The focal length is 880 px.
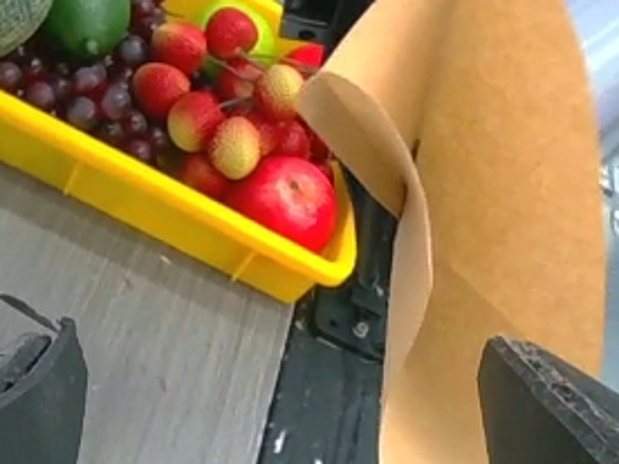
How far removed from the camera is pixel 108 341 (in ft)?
1.731

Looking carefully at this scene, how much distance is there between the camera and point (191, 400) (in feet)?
1.746

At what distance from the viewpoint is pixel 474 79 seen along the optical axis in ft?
0.583

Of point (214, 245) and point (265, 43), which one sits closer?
point (214, 245)

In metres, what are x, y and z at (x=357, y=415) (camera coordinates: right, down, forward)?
(0.032, 0.122, 0.585)

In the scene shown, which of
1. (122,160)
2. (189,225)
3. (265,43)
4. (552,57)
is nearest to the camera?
(552,57)

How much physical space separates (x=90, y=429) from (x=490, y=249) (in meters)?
0.363

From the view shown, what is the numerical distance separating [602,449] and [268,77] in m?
0.505

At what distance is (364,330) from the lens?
0.622 metres

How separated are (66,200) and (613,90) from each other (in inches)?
13.91

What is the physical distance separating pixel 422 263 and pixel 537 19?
2.11 inches

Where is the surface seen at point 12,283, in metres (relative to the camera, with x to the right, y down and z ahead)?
(-0.176, 0.031, 0.520)

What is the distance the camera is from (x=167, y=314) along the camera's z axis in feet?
1.836

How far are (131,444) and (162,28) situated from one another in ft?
0.930

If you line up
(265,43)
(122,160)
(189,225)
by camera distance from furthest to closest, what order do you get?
(265,43) > (189,225) > (122,160)

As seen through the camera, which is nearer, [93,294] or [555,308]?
[555,308]

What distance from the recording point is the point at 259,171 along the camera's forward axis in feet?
1.899

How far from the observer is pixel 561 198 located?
0.175 m

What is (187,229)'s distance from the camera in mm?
571

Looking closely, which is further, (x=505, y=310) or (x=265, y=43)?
(x=265, y=43)

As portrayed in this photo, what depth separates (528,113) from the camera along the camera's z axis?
17.5cm

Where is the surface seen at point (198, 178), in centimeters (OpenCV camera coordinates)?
(-7.3, -3.5, 57.8)

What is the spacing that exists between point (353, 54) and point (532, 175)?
43 mm
